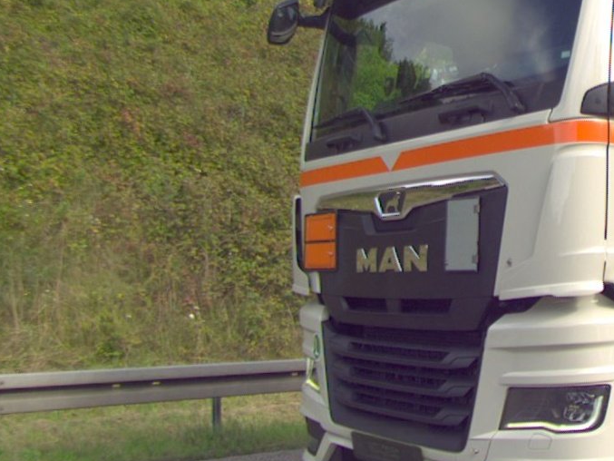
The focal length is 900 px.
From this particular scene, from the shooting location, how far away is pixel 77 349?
11895mm

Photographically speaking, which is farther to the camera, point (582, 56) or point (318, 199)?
point (318, 199)

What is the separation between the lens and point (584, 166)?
130 inches

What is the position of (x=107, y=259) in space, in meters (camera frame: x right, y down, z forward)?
(-2.74, 0.40, 13.75)

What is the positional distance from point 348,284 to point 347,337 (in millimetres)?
263

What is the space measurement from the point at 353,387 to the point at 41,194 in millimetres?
10925

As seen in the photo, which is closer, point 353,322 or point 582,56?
point 582,56

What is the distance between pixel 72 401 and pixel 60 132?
26.6 ft

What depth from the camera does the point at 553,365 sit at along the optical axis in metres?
3.41

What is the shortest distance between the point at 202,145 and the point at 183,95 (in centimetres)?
234

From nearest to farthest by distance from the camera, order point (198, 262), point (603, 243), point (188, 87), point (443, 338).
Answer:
point (603, 243) → point (443, 338) → point (198, 262) → point (188, 87)

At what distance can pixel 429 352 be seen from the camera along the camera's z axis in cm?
407

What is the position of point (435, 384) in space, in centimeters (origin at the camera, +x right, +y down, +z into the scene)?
(57, 65, 395)

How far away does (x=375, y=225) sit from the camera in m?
4.65

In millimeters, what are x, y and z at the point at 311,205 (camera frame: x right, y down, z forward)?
(42, -137, 5253)

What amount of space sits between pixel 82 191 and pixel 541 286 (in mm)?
12398

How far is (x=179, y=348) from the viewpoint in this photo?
12460 mm

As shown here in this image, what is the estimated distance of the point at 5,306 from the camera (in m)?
12.0

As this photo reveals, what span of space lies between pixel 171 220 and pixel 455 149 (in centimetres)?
1051

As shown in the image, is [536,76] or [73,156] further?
[73,156]

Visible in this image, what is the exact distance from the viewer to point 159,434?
9267 millimetres

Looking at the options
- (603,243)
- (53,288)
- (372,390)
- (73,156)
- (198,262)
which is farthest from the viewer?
(73,156)

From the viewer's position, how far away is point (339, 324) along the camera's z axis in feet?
16.0
